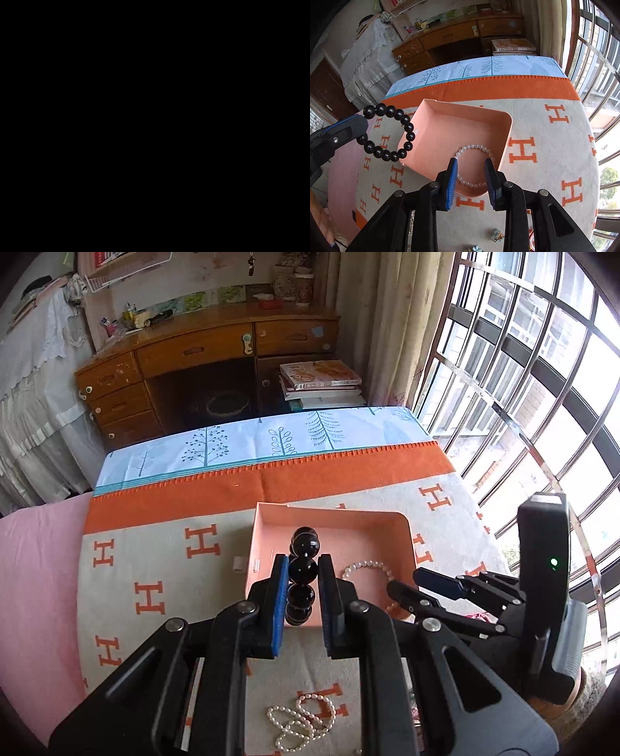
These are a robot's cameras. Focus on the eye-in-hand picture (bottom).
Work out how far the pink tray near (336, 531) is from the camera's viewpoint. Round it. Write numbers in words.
Twenty-nine centimetres

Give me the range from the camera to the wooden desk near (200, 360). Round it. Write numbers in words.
Seventy-eight centimetres

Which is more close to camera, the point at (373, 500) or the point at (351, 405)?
The point at (373, 500)

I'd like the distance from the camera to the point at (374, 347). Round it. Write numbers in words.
Sixty-two centimetres

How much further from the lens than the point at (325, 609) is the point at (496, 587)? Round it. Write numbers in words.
Six centimetres

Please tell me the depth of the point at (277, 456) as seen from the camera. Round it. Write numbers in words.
Thirty-seven centimetres

